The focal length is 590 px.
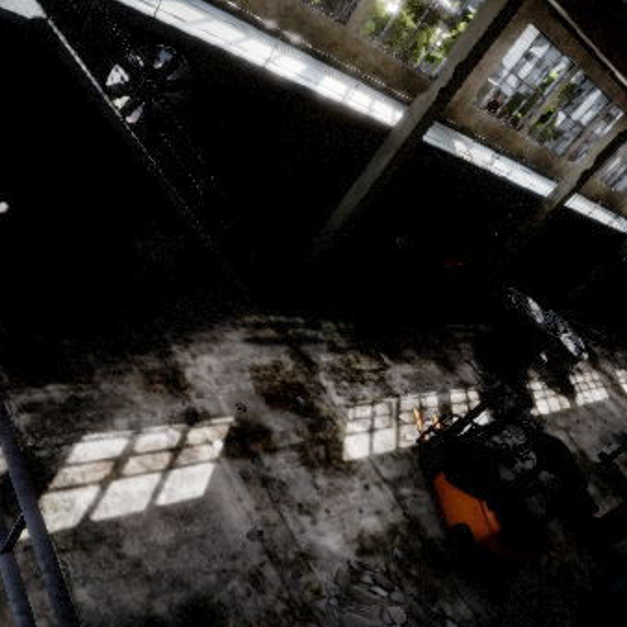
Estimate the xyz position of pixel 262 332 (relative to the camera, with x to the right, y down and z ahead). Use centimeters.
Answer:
(-106, 45, 1208)

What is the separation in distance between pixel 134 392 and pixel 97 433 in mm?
1061

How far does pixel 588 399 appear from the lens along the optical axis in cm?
2076

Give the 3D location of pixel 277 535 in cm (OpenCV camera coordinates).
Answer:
(-53, 323, 840)

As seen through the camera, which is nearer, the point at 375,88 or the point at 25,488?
the point at 25,488

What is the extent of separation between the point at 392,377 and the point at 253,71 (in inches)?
283

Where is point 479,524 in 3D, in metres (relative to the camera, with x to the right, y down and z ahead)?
(2.79, 3.60, 9.97)

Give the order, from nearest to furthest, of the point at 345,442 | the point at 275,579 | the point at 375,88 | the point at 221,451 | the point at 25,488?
the point at 25,488 < the point at 275,579 < the point at 221,451 < the point at 345,442 < the point at 375,88

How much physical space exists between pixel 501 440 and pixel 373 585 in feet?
23.9

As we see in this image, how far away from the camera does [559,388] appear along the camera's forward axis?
64.9ft

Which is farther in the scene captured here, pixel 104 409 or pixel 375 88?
pixel 375 88

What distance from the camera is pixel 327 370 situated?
12462mm

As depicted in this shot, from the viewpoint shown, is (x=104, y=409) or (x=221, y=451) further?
(x=221, y=451)

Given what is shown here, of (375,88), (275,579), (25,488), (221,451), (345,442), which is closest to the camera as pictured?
(25,488)

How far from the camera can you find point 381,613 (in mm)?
8023

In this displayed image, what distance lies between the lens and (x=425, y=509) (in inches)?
428

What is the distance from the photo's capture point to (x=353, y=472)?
1045 cm

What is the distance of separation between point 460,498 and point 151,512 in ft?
18.6

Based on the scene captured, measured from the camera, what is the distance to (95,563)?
6.58 m

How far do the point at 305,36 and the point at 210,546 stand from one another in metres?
11.2

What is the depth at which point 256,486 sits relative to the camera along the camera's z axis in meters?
8.87

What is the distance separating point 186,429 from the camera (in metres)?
8.91

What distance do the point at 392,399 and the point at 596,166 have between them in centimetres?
1170
